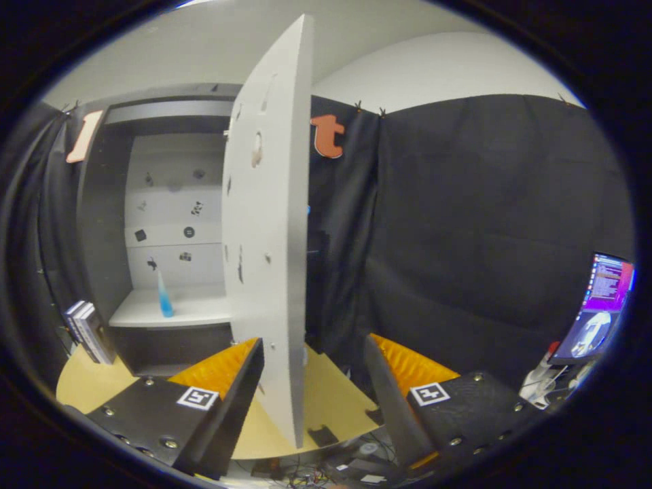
Please report the distance between the lens and the round wooden table located at <331, 401>. No need to be exact. -> Somewhere near 21 inches.
Distance of the slim blue spray bottle located at <165, 299> from the lens? No need to be exact. -> About 17 inches from the camera.
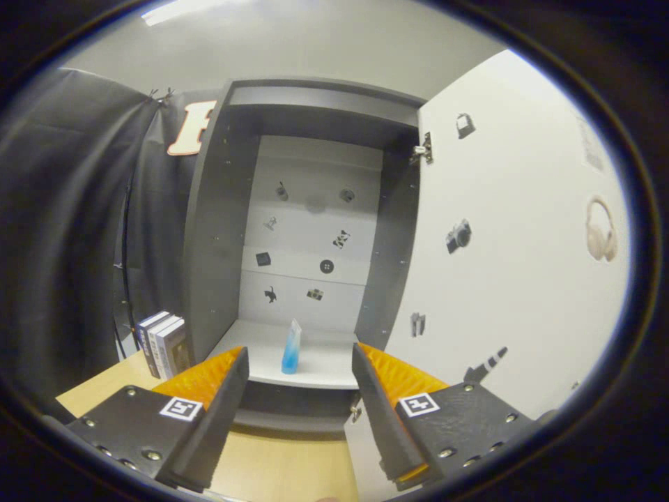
Please report the distance between the lens and the small blue bottle located at <291, 348>. No need to be exact. -> Somewhere near 15 inches.
Distance of the open cabinet located at <213, 230> from the lens? No need to be exact. -> About 15 inches from the camera.
